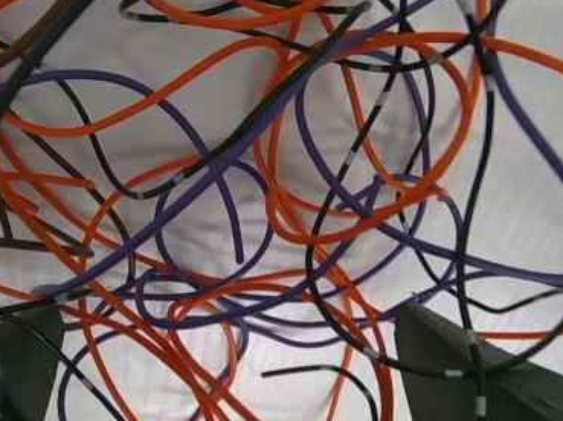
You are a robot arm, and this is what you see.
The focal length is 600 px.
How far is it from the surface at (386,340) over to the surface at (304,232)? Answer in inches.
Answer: Estimated: 2.1 inches.
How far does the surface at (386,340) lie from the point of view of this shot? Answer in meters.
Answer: Roughly 0.190 meters.
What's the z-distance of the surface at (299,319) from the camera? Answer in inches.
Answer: About 7.2 inches from the camera.
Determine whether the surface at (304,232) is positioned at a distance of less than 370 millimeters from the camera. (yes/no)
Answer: yes
